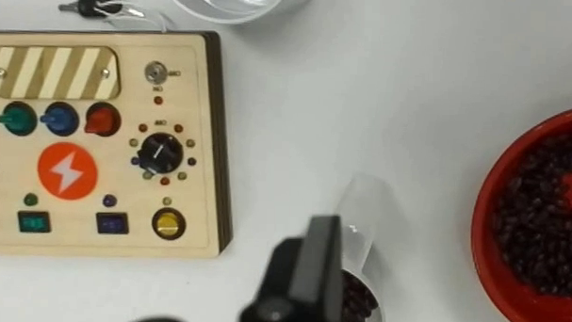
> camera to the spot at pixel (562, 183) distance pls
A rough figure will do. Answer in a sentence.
That's 43cm.
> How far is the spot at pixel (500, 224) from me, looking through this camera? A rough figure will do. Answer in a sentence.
It's about 42cm away.
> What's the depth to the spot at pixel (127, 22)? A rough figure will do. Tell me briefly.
Around 48cm.
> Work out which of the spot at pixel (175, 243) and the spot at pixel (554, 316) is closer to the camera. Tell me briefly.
Looks like the spot at pixel (554, 316).
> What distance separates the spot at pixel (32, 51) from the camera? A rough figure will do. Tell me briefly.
Looks like 47cm.
